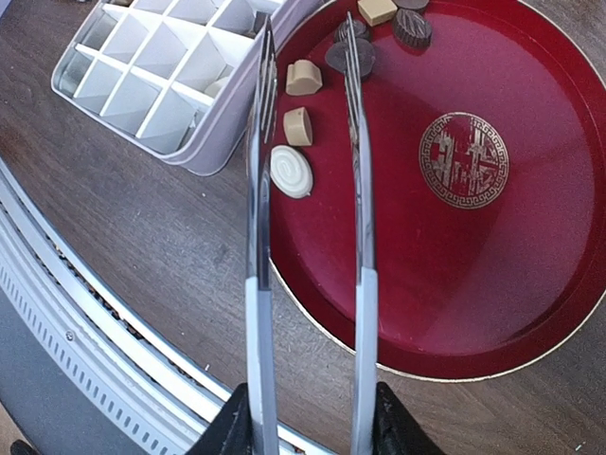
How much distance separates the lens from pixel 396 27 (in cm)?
20.8

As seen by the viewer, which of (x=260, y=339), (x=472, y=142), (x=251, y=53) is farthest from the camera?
(x=472, y=142)

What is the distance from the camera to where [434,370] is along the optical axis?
0.188 metres

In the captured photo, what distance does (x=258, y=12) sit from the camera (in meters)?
0.209

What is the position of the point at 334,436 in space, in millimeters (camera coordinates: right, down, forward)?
(21, 167, 216)

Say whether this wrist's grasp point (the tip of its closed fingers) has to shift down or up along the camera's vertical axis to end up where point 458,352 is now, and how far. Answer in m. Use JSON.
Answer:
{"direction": "down", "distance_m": 0.036}

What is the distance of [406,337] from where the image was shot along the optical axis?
0.209 meters

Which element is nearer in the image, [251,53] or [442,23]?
[251,53]

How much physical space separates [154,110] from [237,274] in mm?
130

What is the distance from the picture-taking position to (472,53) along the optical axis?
0.677ft

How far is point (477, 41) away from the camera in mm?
205

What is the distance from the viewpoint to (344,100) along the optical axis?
0.719 ft

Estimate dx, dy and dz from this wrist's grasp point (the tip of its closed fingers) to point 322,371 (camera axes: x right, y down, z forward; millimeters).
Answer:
(9, 52, 127)

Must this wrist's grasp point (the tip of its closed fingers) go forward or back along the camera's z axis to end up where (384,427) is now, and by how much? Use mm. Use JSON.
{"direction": "back", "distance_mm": 24}

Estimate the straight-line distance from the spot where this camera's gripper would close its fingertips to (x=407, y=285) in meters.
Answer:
0.137

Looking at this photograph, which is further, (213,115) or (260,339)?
(213,115)

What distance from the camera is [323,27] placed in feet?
0.702

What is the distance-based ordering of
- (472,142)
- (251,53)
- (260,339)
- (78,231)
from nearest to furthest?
(260,339), (251,53), (472,142), (78,231)

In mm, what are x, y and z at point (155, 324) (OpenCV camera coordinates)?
(-126, 82, 238)

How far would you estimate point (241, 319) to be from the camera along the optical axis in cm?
22.8

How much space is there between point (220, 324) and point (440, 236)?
0.173m

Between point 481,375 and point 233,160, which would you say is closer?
point 481,375

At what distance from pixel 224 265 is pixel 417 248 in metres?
0.138

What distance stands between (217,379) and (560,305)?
10.82 inches

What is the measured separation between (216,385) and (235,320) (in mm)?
60

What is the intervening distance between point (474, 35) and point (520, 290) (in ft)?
0.668

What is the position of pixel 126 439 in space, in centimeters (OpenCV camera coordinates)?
(-18.2, 21.5, 23.8)
